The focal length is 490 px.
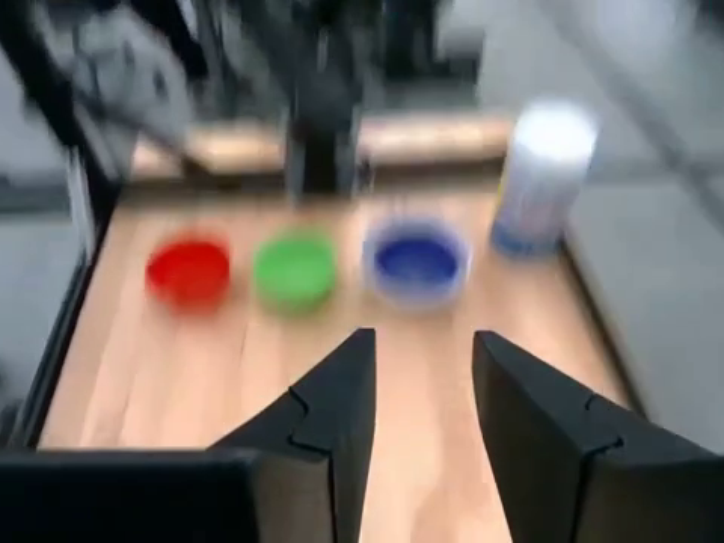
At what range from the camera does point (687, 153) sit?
2347 millimetres

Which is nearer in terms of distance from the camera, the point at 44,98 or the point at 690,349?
the point at 44,98

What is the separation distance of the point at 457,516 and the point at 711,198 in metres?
2.26

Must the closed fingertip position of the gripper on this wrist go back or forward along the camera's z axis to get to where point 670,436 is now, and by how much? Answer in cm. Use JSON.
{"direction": "back", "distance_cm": 4.7}

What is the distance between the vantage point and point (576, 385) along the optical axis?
3.03 inches

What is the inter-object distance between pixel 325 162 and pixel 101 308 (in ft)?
1.32

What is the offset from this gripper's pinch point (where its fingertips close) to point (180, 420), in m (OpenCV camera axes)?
(-0.237, 0.163, 0.499)

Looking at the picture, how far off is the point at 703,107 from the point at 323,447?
3.29 meters

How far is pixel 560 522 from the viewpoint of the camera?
0.216 ft

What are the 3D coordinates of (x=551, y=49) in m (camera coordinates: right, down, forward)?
(1.195, -1.404, 3.028)

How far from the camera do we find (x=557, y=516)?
0.218ft

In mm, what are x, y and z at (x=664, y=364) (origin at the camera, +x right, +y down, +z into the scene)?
(1028, 315, 1611)

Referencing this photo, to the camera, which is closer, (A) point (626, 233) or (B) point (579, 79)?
(A) point (626, 233)

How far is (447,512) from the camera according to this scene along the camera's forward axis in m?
0.53

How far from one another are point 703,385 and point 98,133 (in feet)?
6.00

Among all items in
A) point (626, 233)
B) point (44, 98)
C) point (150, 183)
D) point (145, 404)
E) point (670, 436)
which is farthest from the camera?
point (626, 233)

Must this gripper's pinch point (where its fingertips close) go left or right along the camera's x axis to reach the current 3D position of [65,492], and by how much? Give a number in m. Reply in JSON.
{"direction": "left", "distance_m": 0.036}

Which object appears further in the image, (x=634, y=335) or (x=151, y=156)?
(x=634, y=335)

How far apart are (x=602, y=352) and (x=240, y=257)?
21.58 inches

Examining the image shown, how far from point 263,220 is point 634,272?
1.61 meters

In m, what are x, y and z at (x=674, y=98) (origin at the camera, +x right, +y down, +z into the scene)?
(1.757, -0.970, 2.654)

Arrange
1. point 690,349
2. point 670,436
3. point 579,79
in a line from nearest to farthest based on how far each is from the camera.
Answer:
1. point 670,436
2. point 690,349
3. point 579,79

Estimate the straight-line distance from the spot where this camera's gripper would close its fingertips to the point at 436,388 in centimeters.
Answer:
54.2

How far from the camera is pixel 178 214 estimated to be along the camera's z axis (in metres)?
0.84

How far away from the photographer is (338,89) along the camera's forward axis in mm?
754

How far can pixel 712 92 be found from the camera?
269.5cm

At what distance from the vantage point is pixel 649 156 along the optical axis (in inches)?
91.84
